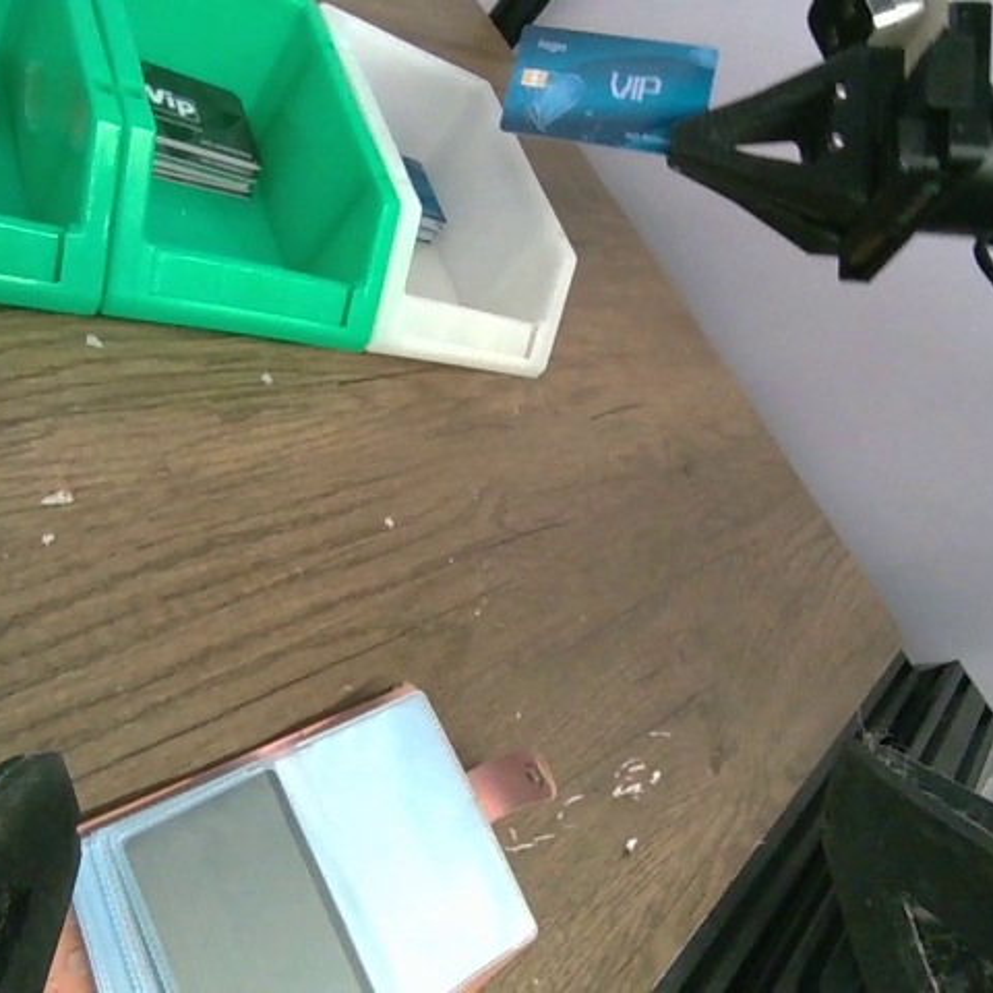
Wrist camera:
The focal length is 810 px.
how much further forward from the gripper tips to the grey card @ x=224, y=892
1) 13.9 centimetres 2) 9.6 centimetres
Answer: 2
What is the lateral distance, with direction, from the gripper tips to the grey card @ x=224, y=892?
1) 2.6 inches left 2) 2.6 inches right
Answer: 1
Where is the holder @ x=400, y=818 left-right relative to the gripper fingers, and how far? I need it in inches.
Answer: 0.7 inches left
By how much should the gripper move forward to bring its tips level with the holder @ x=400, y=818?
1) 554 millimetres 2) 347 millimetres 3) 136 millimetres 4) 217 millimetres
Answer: 3
